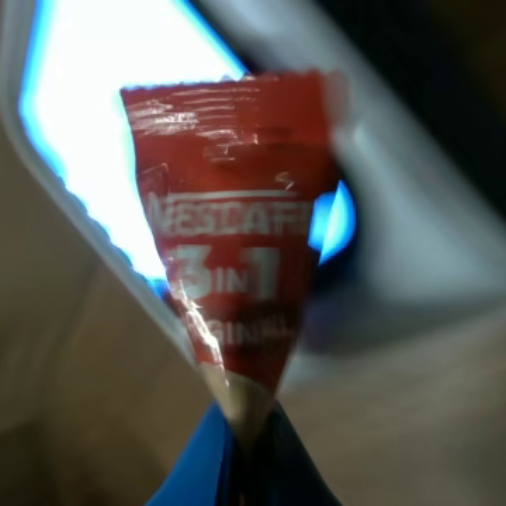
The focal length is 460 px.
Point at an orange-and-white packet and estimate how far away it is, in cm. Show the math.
Position in the image: (231, 135)
Edge pixels: (224, 82), (264, 418)
Size in the image = sqrt((264 - 224)^2 + (418 - 82)^2) = 338 px
Real size ≈ 5.6 cm
Depth = focal length * real size / size in the image = 460 * 5.6 / 338 = 7.6 cm
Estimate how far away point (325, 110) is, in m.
0.076
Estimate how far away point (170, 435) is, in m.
0.308
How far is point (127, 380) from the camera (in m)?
0.348
